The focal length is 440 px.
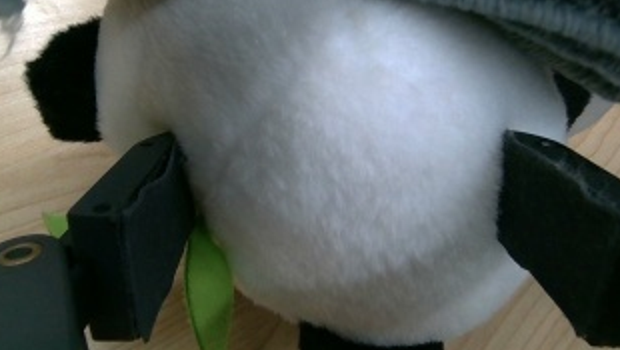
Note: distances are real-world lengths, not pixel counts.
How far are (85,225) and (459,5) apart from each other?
75 millimetres

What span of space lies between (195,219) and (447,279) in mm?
54

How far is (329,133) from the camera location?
0.08m

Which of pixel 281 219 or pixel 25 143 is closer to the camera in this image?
pixel 281 219

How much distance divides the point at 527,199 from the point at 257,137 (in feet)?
0.17

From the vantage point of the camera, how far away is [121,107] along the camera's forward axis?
96 mm

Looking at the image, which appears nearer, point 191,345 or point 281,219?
point 281,219

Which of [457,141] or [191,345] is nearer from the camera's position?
[457,141]

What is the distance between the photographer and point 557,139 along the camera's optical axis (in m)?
0.10

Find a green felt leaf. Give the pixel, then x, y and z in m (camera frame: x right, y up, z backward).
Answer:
[211,297], at (-0.019, -0.023, -0.084)

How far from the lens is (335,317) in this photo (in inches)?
3.86

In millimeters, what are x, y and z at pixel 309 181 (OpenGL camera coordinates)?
(0, -1, -85)

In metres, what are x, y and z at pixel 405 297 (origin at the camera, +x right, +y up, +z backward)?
(0.020, -0.026, -0.094)

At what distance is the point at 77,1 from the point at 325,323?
0.20 m

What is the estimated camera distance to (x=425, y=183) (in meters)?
0.09

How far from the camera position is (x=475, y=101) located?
87 millimetres

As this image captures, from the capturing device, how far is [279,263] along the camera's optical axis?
90 mm

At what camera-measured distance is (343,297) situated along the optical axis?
0.09m
